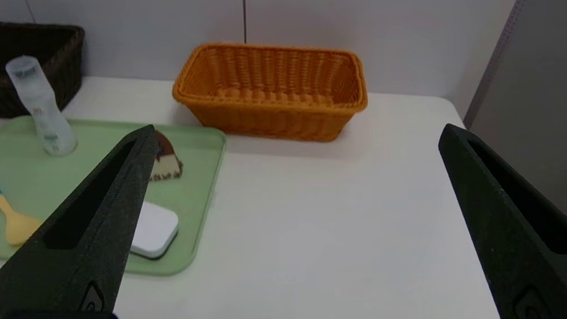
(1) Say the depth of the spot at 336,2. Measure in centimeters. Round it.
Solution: 61cm or so.
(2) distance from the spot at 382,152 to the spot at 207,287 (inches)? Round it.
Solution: Close to 13in.
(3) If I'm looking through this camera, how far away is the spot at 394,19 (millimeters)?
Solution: About 630mm from the camera.
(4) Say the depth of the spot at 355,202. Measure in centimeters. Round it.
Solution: The depth is 51cm.
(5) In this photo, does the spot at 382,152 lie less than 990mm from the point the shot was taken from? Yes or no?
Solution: Yes
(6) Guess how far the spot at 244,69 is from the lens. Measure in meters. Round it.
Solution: Roughly 0.68m.
